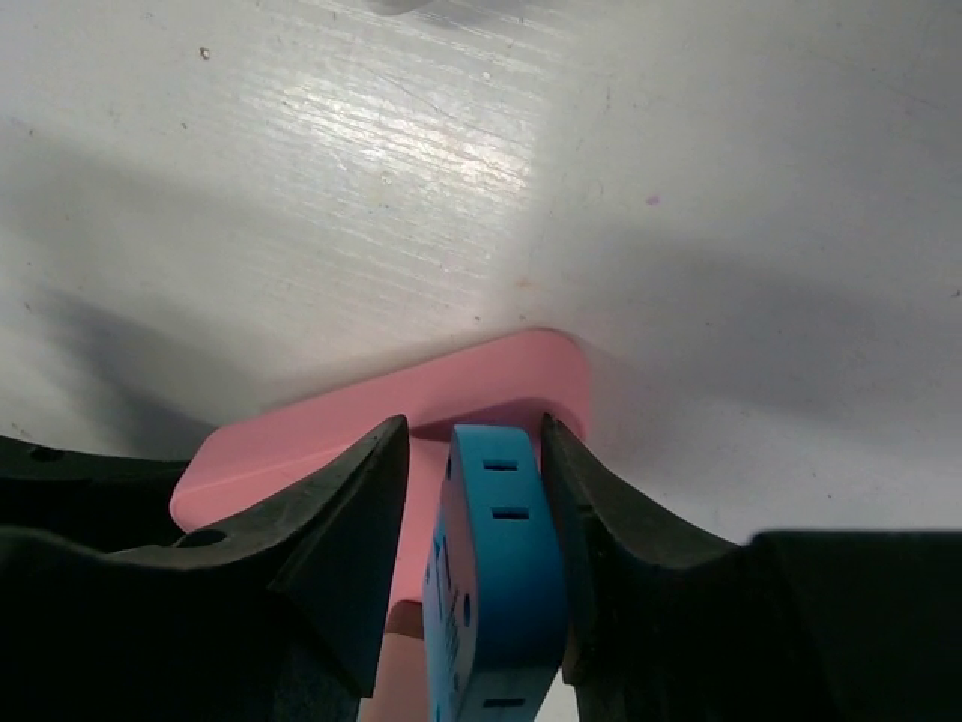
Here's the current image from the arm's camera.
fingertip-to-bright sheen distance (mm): 75
